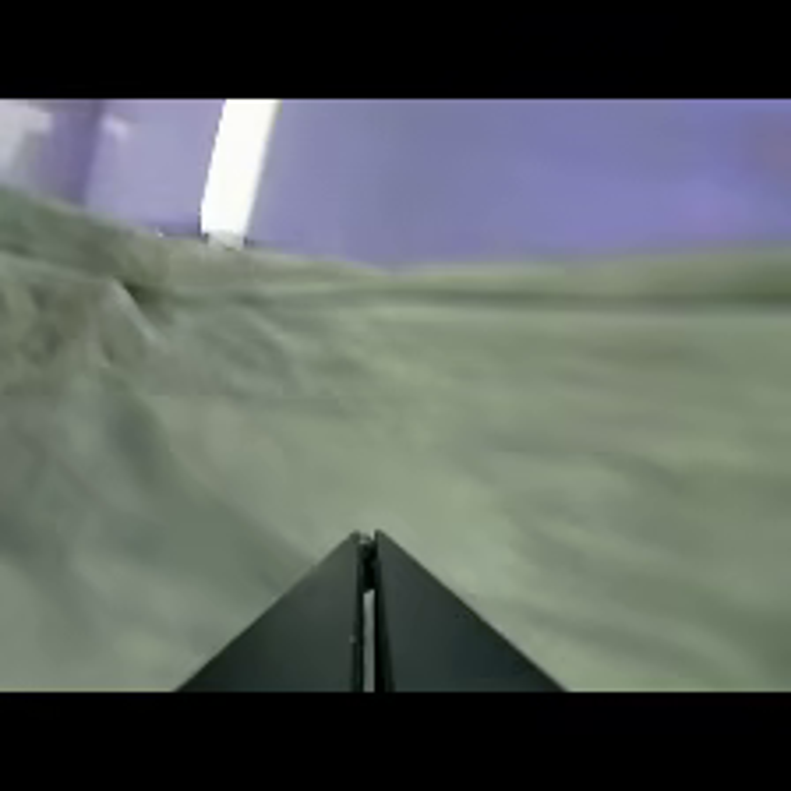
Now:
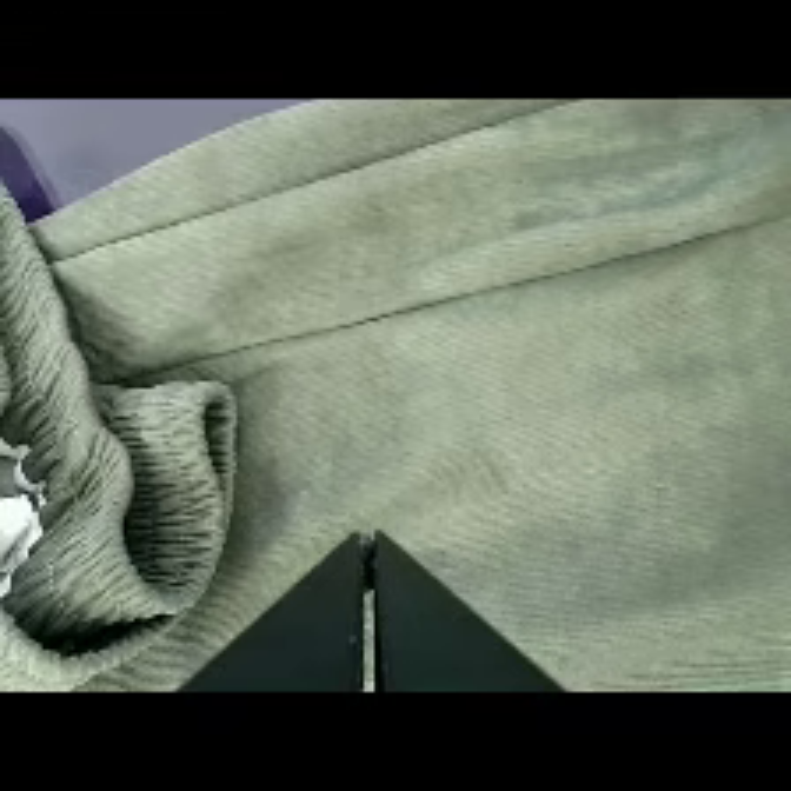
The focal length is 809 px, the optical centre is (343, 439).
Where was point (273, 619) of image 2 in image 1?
on the gripper
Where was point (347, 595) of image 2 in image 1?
on the gripper
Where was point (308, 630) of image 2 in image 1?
on the gripper
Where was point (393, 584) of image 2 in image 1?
on the gripper
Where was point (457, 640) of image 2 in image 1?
on the gripper
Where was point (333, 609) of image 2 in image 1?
on the gripper
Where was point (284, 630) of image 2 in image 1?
on the gripper
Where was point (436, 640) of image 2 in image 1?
on the gripper
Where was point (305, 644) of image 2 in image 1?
on the gripper
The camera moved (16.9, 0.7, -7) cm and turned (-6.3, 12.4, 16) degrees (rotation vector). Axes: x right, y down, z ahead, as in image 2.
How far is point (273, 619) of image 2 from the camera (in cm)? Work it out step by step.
Match in image 1: it moves with the camera, so can't triangulate
Depth ≈ 12.4 cm
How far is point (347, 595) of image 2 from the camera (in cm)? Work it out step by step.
Match in image 1: it moves with the camera, so can't triangulate
Depth ≈ 13.3 cm
